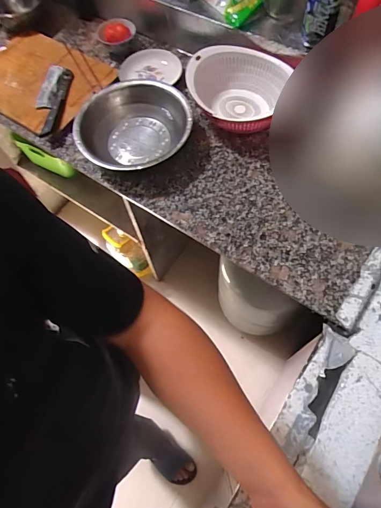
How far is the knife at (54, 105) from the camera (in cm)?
96.2
